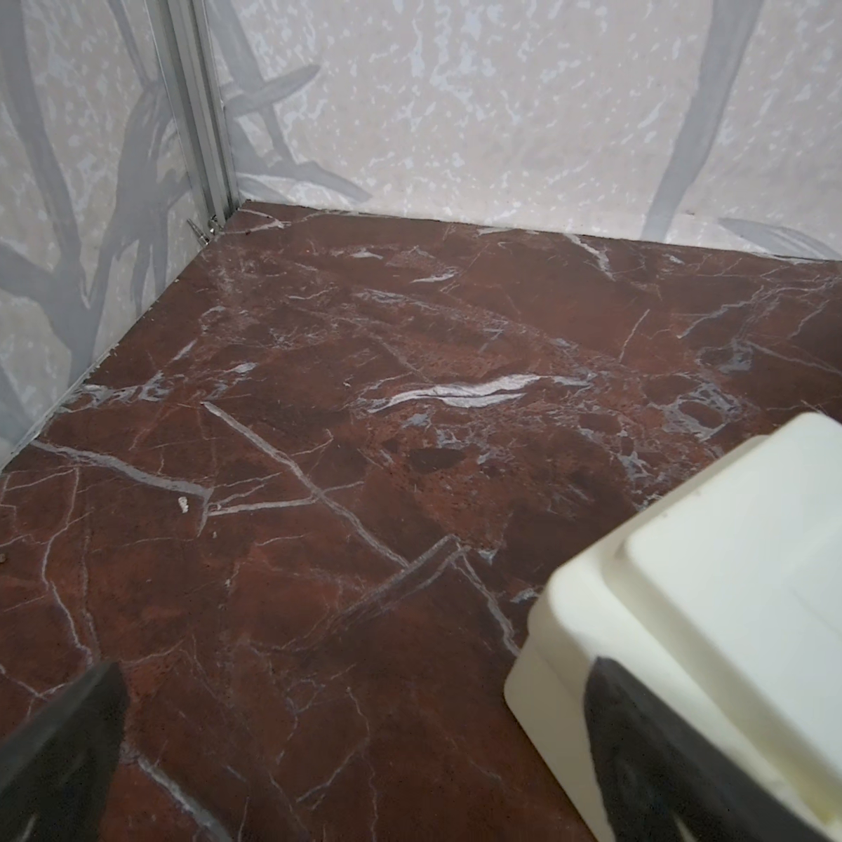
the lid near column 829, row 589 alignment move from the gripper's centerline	9.7 cm to the right; 1.5 cm up.
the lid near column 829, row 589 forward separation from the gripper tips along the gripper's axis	0.9 cm.
